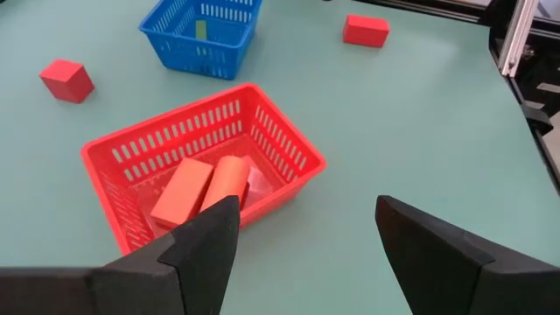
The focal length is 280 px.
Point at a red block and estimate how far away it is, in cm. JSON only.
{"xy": [65, 77], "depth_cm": 27.9}
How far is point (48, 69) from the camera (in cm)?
28.3
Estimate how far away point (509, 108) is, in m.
0.37
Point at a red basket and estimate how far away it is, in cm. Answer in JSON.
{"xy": [234, 123], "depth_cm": 28.9}
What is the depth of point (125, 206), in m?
0.22
